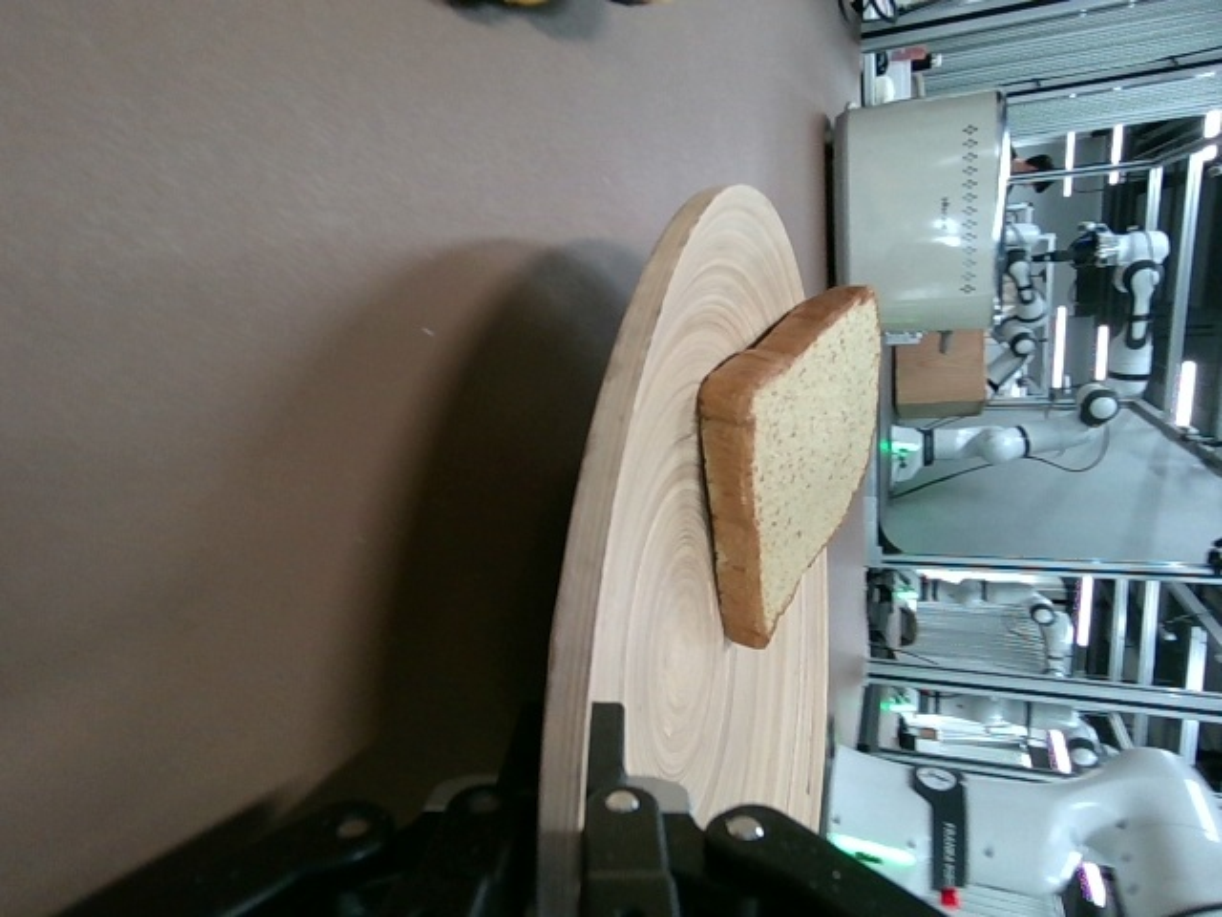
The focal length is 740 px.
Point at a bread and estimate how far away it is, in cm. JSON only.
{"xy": [791, 402], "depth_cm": 25.2}
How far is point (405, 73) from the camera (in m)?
0.14
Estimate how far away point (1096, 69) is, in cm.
159.3
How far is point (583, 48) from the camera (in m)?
0.22
